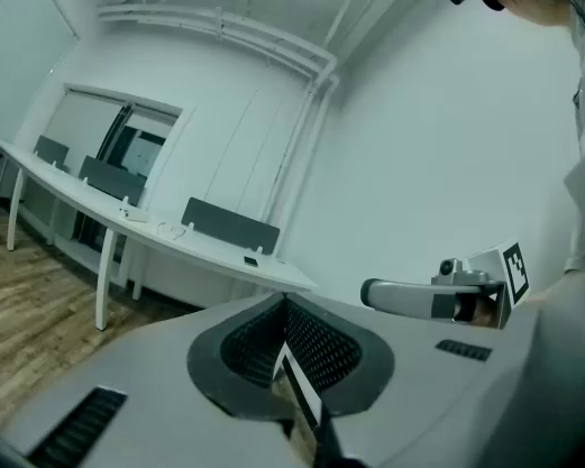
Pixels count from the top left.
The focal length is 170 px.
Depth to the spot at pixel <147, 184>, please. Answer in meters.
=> 1.174 meters
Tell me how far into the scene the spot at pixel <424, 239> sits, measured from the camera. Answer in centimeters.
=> 70.9 centimeters
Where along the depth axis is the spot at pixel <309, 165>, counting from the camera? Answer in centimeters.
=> 161.1 centimeters
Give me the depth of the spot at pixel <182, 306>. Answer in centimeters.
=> 140.8 centimeters
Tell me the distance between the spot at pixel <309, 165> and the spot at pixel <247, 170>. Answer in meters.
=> 0.617 meters
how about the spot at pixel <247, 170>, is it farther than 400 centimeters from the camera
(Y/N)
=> N
